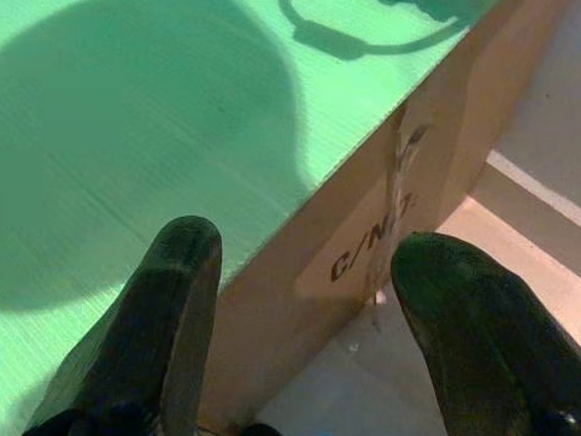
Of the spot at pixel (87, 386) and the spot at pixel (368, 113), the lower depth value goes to the spot at pixel (87, 386).
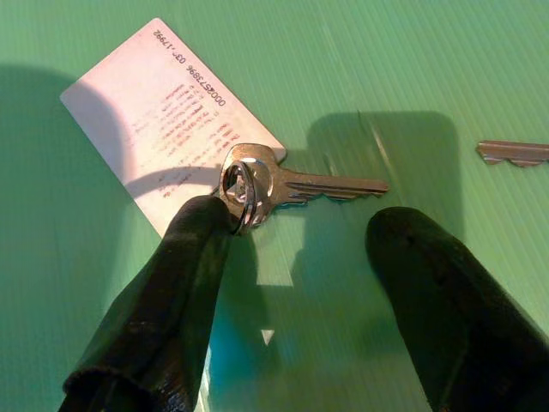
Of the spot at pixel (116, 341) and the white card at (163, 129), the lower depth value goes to the spot at pixel (116, 341).
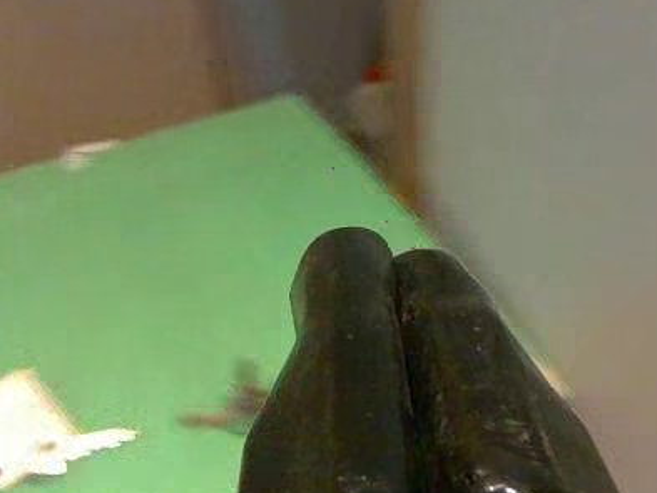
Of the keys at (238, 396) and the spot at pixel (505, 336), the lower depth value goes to the spot at pixel (505, 336).
